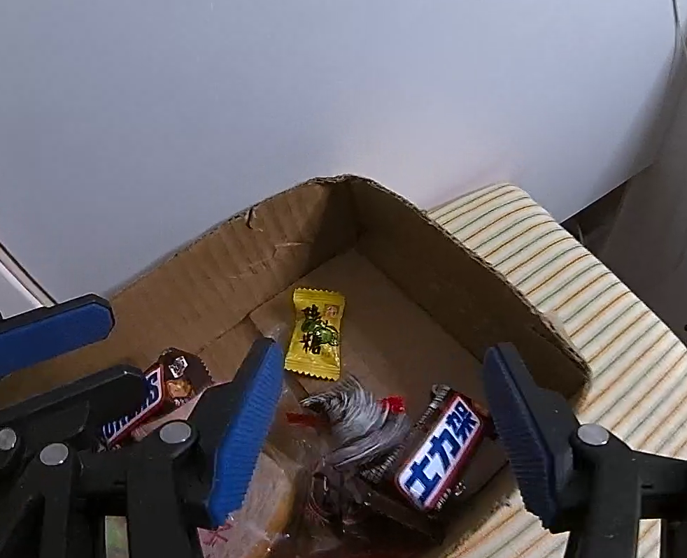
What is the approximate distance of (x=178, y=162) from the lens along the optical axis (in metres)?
0.182

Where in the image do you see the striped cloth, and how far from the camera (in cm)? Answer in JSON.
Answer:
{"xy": [620, 358], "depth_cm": 19.7}

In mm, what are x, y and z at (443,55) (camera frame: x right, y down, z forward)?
(53, -120, 205)

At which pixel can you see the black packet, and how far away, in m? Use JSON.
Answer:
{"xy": [355, 420], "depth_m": 0.176}

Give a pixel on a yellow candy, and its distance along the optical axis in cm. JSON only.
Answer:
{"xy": [315, 333], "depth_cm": 22.0}

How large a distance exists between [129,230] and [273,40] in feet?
0.371

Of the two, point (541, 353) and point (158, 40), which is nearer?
point (158, 40)

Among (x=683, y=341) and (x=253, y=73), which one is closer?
(x=253, y=73)

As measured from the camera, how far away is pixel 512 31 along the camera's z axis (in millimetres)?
210

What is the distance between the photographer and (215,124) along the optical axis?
17.8cm

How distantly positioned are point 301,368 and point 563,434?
0.153 metres

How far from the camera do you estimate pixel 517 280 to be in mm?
239

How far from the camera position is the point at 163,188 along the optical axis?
188 millimetres

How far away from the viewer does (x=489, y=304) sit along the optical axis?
0.601 feet

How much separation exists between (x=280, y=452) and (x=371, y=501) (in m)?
0.046

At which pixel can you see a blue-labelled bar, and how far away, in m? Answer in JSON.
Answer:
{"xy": [442, 460], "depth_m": 0.153}

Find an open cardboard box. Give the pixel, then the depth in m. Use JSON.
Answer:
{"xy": [264, 254], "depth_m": 0.232}

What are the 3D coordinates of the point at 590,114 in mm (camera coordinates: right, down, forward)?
(212, -139, 307)

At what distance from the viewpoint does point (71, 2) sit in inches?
4.28

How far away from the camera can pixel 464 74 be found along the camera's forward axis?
8.70 inches

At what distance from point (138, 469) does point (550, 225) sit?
0.876ft
